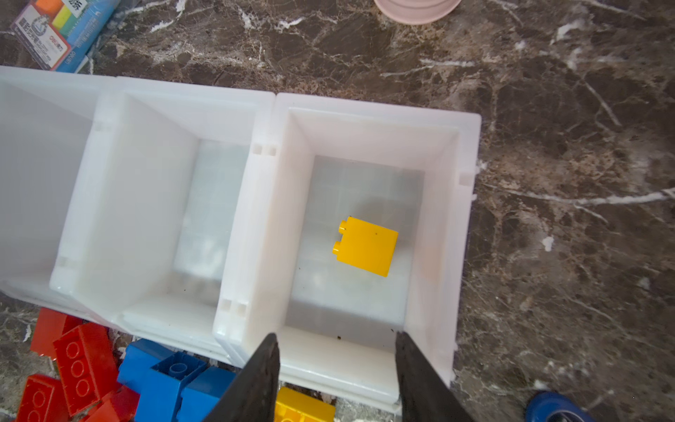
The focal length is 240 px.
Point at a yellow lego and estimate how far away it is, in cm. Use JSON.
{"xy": [364, 249], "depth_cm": 17.2}
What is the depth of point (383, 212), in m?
0.205
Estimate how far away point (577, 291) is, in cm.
18.1
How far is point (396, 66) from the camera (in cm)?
22.2
